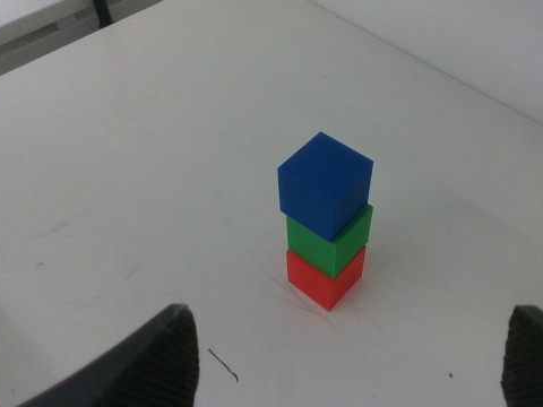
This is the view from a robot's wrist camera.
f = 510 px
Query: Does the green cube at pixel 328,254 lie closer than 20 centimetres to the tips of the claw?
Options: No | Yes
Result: No
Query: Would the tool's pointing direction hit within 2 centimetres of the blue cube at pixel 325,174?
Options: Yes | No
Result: No
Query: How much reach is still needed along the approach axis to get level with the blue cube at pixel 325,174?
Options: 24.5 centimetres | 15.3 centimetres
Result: 24.5 centimetres
